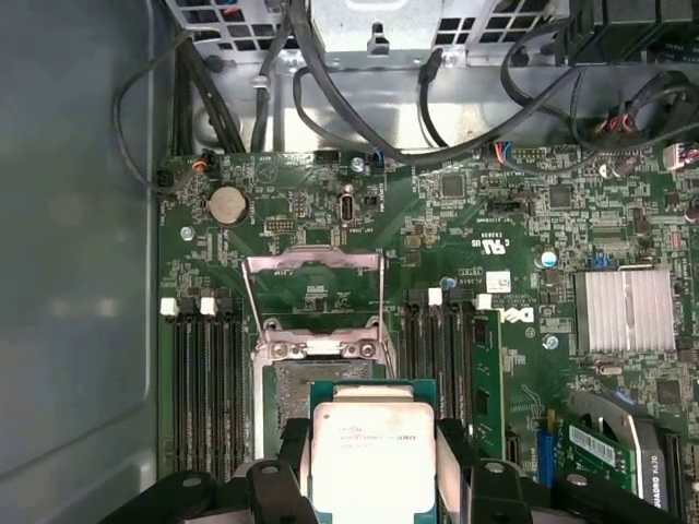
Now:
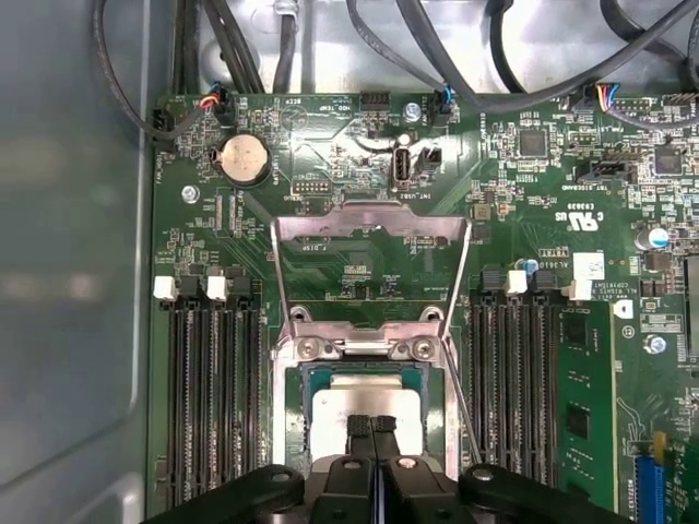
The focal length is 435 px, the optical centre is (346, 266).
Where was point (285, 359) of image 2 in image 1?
[262, 359]
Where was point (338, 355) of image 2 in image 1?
[302, 355]
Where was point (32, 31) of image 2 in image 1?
[74, 137]
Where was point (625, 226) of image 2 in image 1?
[526, 250]
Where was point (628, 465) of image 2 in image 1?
[531, 437]
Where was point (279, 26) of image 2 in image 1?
[254, 96]
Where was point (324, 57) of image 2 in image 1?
[291, 119]
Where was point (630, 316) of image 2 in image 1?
[532, 320]
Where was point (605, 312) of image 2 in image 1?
[496, 319]
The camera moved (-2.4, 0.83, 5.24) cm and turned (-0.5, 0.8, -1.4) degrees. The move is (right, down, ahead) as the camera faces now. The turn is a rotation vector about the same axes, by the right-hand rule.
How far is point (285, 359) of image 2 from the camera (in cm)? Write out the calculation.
Match in image 1: (262, 359)
Lens distortion: small
Corrected for the turn = (262, 359) rotated by (0.5, -0.8, 1.4) degrees = (254, 353)
Disparity in x = 254 - 285 = -31 px
Pixels from centre = 254 - 346 = -92 px
Depth = (focal length · move right - pixels from centre · move ahead) / disparity = (435 · (-2.4) - (-92) · 5.24) / (-31) = (-1044 - (-482.08)) / (-31) = -561.92 / (-31) = 18.1 cm
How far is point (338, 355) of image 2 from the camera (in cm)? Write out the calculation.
Match in image 1: (302, 355)
Lens distortion: small
Corrected for the turn = (302, 355) rotated by (0.5, -0.8, 1.4) degrees = (294, 350)
Disparity in x = 294 - 338 = -44 px
Pixels from centre = 294 - 346 = -52 px
Depth = (focal length · move right - pixels from centre · move ahead) / disparity = (435 · (-2.4) - (-52) · 5.24) / (-44) = (-1044 - (-272.48)) / (-44) = -771.52 / (-44) = 17.5 cm
